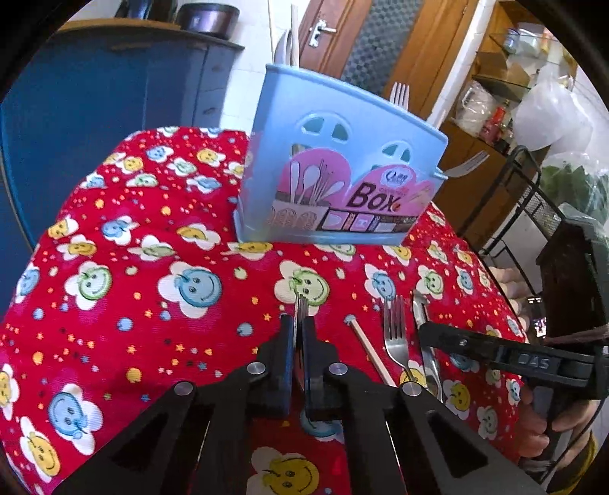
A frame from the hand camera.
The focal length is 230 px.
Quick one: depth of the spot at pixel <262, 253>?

The range from the camera to the spot at pixel <262, 253> is 165 millimetres.

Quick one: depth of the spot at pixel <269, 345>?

The range from the camera to the spot at pixel <269, 345> is 95 millimetres.

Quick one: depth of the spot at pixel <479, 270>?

The range from the camera to the spot at pixel <479, 270> is 279 millimetres.

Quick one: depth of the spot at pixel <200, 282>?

The range from the camera to the spot at pixel <200, 282> is 134 millimetres.

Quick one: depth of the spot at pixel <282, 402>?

The range from the camera to the spot at pixel <282, 402> is 65 millimetres.

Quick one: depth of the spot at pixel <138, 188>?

The range from the camera to the spot at pixel <138, 188> is 188 millimetres.

